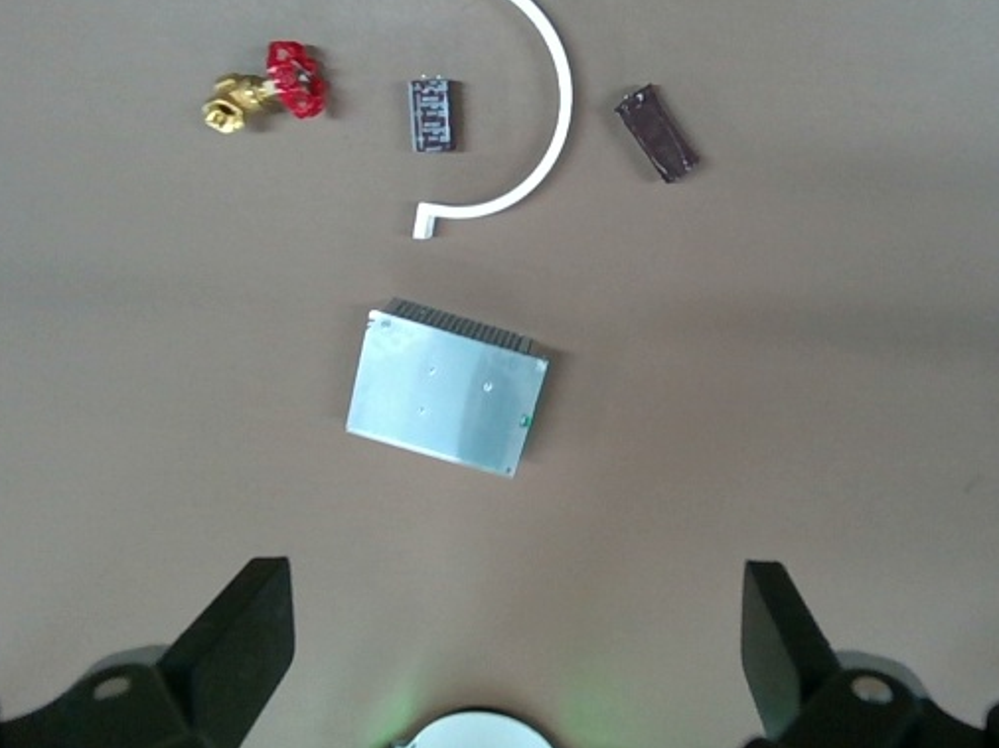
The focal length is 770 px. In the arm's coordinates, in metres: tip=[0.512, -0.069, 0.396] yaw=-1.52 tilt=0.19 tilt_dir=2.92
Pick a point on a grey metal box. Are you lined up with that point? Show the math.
Grey metal box: at (449, 393)
Where the gripper would land: (580, 249)
Gap right in the picture ≈ -0.094 m
Gap up in the picture ≈ -0.098 m
Picture right, in the arm's axes = (cos(yaw), sin(yaw)) = (cos(-1.52), sin(-1.52)) = (0.051, -0.999)
Picture up, in the arm's axes = (-sin(yaw), cos(yaw)) = (0.999, 0.051)
Move = gap right × picture right + gap up × picture up = -0.094 × (0.051, -0.999) + (-0.098) × (0.999, 0.051) = (-0.103, 0.089) m
Target = tip + move = (0.512, -0.069) + (-0.103, 0.089) = (0.409, 0.020) m
Distance to move = √((-0.103)² + 0.089²) = 0.136 m
Lined up (within 0.02 m)? 0.136 ≥ 0.02, so no
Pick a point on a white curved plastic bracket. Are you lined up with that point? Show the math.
White curved plastic bracket: at (563, 89)
Where the gripper would land: (580, 249)
Gap right in the picture ≈ -0.009 m
Gap up in the picture ≈ 0.110 m
Picture right, in the arm's axes = (cos(yaw), sin(yaw)) = (cos(-1.52), sin(-1.52)) = (0.051, -0.999)
Picture up, in the arm's axes = (-sin(yaw), cos(yaw)) = (0.999, 0.051)
Move = gap right × picture right + gap up × picture up = -0.009 × (0.051, -0.999) + 0.110 × (0.999, 0.051) = (0.109, 0.015) m
Target = tip + move = (0.512, -0.069) + (0.109, 0.015) = (0.621, -0.054) m
Distance to move = √(0.109² + 0.015²) = 0.110 m
Lined up (within 0.02 m)? 0.110 ≥ 0.02, so no
